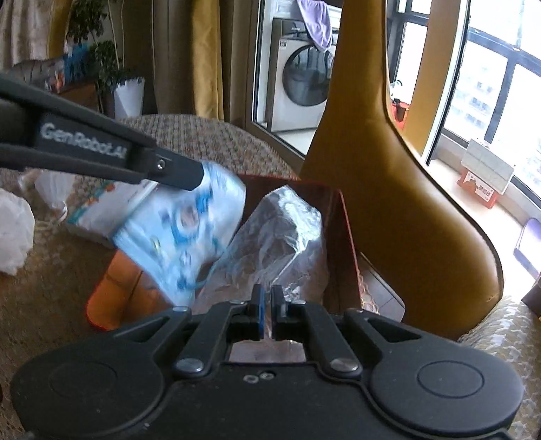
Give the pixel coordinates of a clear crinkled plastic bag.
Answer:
(277, 235)

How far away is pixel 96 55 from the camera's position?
3.815 feet

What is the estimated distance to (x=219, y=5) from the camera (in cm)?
109.8

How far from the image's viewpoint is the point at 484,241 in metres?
0.395

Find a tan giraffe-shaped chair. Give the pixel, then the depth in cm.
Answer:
[396,200], 50.5 cm

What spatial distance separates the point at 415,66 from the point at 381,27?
1981mm

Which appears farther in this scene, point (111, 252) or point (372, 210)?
point (372, 210)

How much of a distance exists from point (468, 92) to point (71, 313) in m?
2.433

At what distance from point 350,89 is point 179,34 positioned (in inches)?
50.11

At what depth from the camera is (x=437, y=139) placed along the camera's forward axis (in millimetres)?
684

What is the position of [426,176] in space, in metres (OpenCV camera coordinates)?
(0.344, -0.099, 0.502)

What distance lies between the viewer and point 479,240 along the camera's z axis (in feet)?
1.299

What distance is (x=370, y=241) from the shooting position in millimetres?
580

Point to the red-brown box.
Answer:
(340, 235)

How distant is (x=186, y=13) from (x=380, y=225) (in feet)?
5.122

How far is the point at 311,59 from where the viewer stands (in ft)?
4.941

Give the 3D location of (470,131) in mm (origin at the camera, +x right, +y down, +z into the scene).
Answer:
(1606, -729, 1563)

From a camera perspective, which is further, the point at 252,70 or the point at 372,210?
the point at 252,70

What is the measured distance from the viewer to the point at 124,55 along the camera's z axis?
1.289m

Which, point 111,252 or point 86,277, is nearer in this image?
point 86,277

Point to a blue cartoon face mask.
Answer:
[182, 231]
